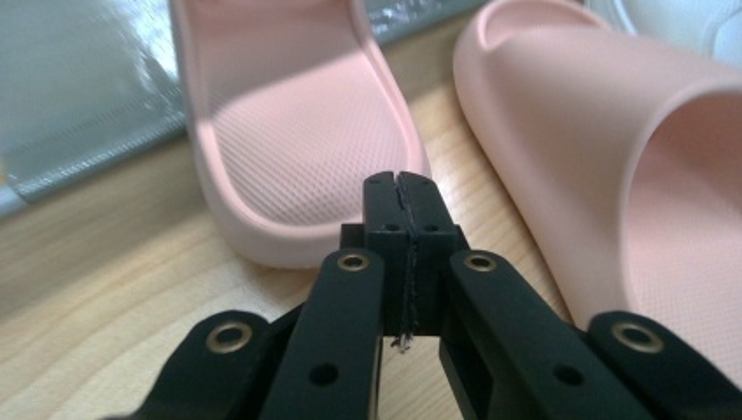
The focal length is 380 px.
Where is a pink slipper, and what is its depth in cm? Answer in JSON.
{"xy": [300, 119], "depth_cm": 14.8}
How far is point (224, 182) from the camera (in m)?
0.132
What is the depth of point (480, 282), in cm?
7.0
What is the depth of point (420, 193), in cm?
9.7
